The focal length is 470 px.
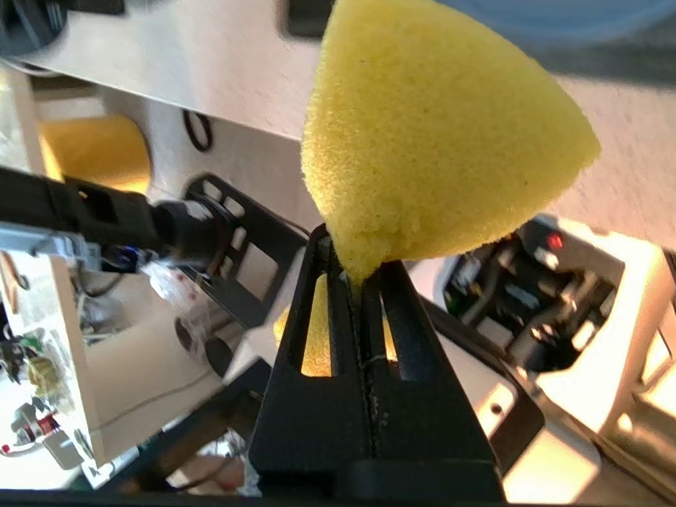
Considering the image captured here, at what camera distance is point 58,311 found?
124.4 centimetres

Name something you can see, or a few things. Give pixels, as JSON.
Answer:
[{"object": "sponge", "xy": [432, 147]}]

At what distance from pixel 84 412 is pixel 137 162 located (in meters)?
1.231

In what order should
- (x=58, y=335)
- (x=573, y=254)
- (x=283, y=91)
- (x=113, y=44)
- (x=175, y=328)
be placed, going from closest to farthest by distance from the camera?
(x=283, y=91)
(x=113, y=44)
(x=573, y=254)
(x=58, y=335)
(x=175, y=328)

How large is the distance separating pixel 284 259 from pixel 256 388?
283mm

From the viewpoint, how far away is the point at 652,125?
0.327 m

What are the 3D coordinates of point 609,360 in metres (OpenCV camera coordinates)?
(0.544, 0.215, 0.972)

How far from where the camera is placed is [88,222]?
0.445 metres

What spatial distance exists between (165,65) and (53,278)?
87.1cm

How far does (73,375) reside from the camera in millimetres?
1328

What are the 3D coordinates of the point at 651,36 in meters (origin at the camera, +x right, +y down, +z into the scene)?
(0.210, -0.146, 0.327)

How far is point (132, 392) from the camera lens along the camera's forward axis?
1.527 m

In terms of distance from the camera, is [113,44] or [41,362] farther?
[41,362]

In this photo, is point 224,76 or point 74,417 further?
point 74,417

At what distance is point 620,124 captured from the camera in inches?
13.27

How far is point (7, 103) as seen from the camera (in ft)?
3.272

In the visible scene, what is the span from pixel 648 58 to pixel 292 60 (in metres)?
0.303

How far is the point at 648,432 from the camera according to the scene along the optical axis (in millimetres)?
1197
